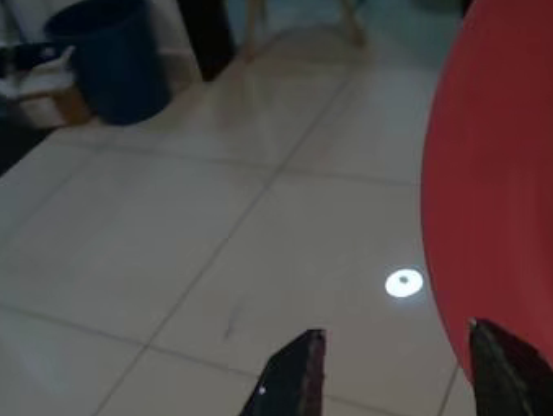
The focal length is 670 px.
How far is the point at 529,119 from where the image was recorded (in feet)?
0.625

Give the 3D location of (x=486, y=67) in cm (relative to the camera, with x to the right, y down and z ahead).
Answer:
(6.2, -4.1, 19.6)

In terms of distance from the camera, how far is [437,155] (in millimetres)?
211

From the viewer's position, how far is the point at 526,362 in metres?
0.088

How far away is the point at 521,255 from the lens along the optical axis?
0.194 m

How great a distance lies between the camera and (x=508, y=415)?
84mm

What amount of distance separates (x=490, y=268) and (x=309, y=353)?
0.372ft

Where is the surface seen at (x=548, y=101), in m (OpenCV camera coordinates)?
(0.077, -0.030, 0.187)

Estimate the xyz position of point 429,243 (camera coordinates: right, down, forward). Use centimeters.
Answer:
(5.0, 1.2, 21.7)

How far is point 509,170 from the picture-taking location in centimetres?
19.5

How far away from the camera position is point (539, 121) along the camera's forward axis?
0.190 metres

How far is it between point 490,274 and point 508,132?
43 millimetres

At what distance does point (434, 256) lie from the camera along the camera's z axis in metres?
0.208

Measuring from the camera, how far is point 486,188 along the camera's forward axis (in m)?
0.200
